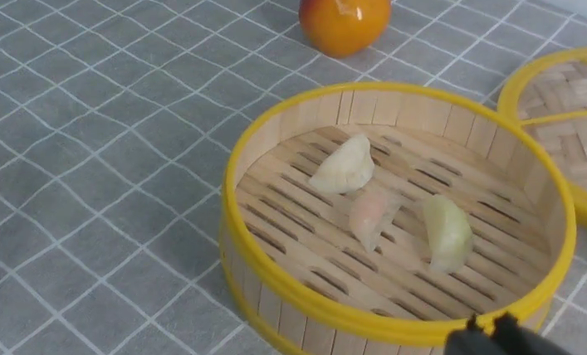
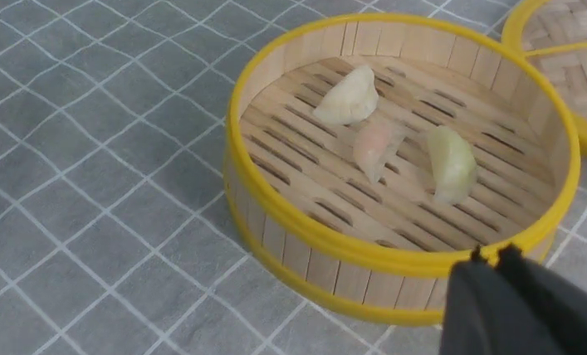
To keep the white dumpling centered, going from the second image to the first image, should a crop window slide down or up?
Down
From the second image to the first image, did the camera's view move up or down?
Up
